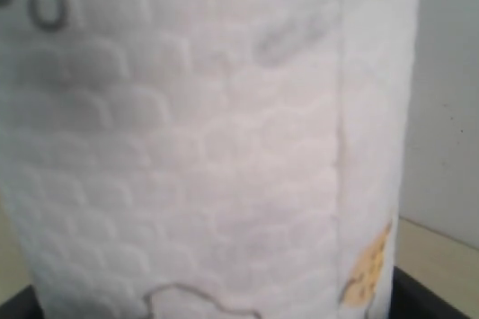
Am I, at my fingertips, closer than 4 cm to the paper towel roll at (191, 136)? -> no
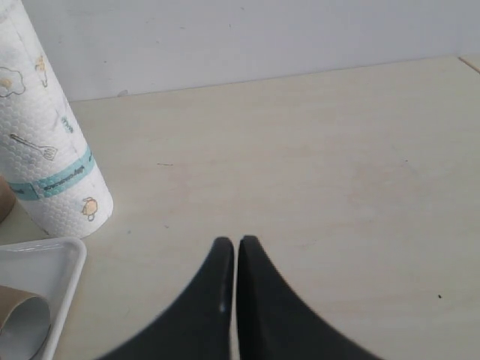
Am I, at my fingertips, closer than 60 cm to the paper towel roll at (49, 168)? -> yes
